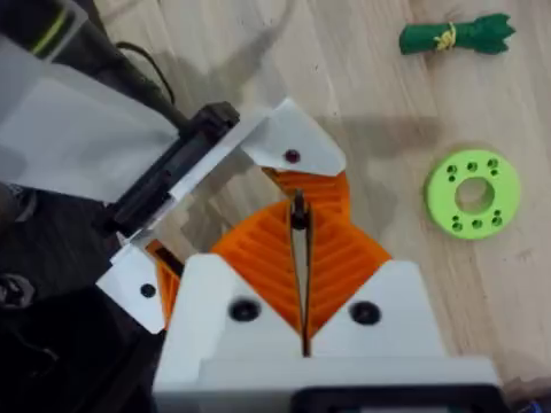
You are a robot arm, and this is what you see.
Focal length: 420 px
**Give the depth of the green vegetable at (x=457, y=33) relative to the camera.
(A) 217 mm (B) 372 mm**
(B) 372 mm

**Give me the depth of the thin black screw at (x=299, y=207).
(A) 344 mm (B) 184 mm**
(B) 184 mm

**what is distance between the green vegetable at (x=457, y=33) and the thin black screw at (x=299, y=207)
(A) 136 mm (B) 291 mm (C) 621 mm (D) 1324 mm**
(B) 291 mm

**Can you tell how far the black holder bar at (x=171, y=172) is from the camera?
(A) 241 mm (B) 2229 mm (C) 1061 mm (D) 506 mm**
(A) 241 mm

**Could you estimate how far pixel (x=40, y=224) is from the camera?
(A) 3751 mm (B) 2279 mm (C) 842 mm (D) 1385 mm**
(D) 1385 mm

